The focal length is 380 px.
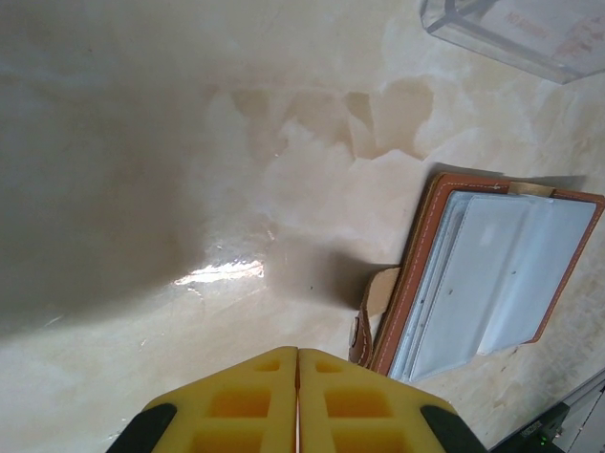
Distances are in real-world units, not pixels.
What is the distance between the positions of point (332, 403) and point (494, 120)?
5.52 inches

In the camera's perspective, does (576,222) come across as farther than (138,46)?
Yes

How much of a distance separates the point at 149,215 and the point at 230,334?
0.05 meters

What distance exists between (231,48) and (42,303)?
7.4 cm

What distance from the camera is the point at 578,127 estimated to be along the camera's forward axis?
20.6 cm

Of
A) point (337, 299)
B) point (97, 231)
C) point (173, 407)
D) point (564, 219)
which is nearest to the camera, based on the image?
point (173, 407)

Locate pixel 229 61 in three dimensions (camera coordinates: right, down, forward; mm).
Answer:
(-17, -39, 89)

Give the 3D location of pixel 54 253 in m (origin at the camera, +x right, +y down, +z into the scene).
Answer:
(-0.056, 0.006, 0.083)

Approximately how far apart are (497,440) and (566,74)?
34.6 centimetres

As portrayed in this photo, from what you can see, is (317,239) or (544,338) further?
(544,338)

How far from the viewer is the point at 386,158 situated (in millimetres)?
131

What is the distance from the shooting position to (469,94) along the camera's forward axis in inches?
5.64

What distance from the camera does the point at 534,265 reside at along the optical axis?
0.690 ft

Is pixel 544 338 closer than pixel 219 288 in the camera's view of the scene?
No

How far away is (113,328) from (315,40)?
9.3cm

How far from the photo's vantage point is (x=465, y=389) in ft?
0.86

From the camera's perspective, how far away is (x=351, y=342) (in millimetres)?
162

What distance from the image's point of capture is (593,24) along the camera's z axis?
0.482 ft

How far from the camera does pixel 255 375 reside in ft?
0.24

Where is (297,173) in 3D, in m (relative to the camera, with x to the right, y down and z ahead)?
(-0.001, -0.016, 0.113)

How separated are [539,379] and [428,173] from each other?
33.3 centimetres

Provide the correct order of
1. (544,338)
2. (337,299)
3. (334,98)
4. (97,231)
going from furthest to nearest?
(544,338) > (337,299) > (334,98) > (97,231)

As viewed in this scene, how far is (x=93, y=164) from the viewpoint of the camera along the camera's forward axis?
0.08 meters
